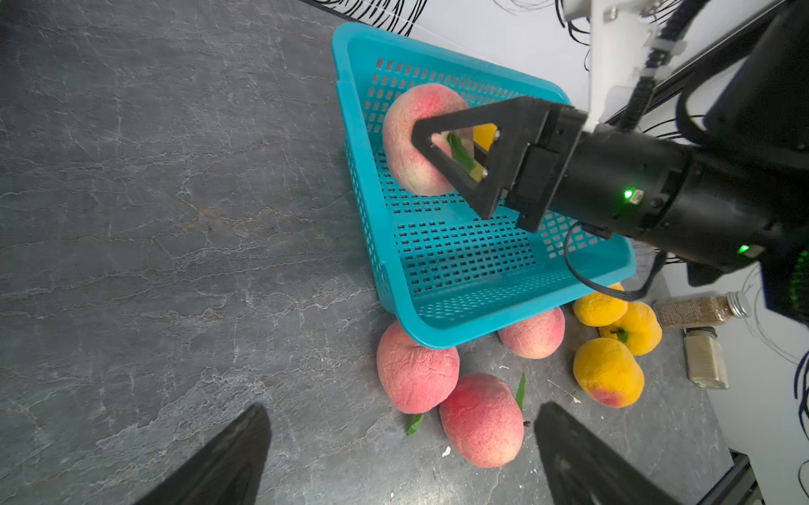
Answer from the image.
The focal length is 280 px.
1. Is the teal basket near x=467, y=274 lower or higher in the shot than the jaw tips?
higher
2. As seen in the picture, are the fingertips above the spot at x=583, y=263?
no
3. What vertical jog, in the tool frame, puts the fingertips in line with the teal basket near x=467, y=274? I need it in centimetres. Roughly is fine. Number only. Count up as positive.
-9
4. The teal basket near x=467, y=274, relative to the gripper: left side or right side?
right
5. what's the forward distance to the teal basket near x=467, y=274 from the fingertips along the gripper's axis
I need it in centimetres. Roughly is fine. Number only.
25
